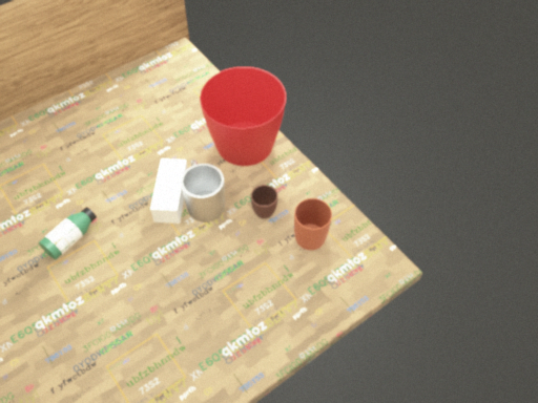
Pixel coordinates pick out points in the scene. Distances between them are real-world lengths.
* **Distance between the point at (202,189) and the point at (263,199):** 12.8 cm
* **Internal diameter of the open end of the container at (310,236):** 6.7 cm
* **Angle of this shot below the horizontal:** 55 deg
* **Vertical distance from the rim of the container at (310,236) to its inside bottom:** 8.2 cm
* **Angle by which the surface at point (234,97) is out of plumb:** 10 deg
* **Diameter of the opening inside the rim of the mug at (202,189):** 7.4 cm
